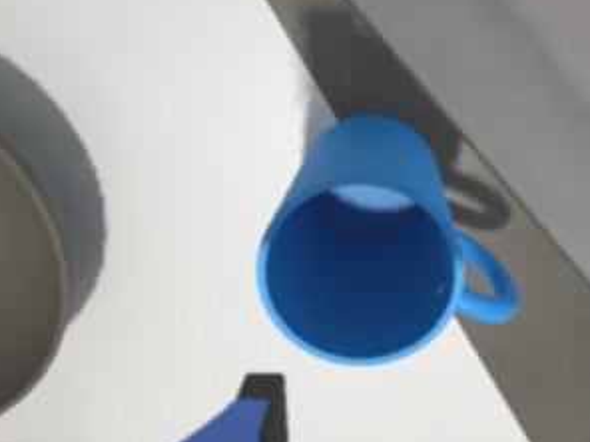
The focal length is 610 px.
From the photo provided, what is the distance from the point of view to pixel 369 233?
0.316 meters

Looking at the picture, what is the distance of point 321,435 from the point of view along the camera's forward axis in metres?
0.368

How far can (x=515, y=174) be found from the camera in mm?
1137

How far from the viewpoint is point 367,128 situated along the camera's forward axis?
10.61 inches

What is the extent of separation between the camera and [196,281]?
34.4 cm

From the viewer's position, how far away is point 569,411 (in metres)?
0.340

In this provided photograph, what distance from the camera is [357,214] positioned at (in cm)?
31.3
